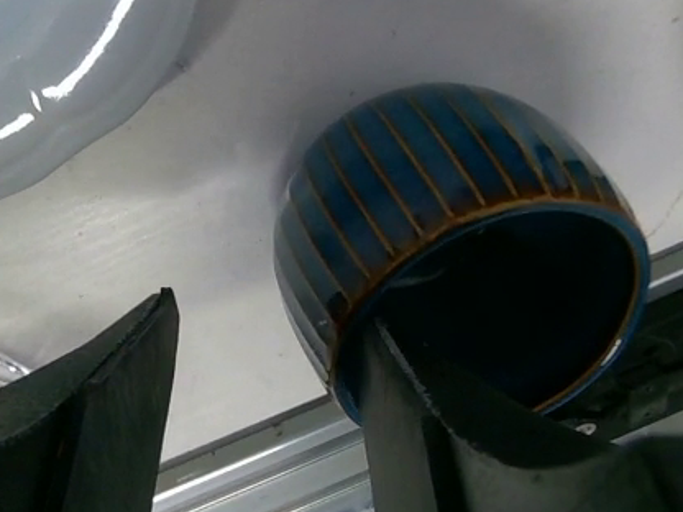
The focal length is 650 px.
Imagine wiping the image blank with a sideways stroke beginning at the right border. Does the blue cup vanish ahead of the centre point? yes
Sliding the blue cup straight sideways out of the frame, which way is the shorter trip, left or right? right
